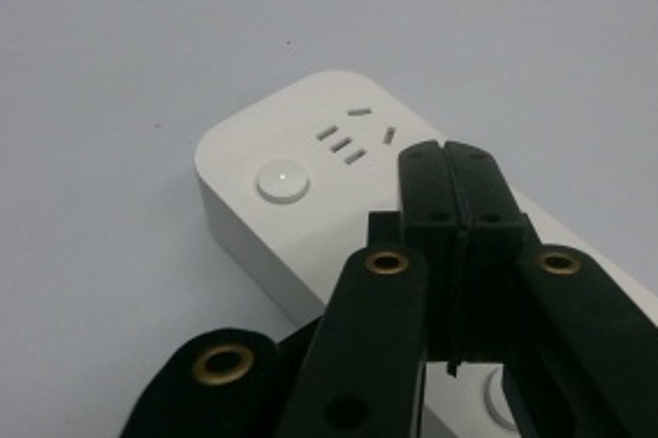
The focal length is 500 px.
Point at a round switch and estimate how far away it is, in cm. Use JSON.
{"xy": [283, 181], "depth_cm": 14.1}
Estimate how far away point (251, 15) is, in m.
0.24
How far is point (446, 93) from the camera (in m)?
0.22
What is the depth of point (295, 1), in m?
0.25
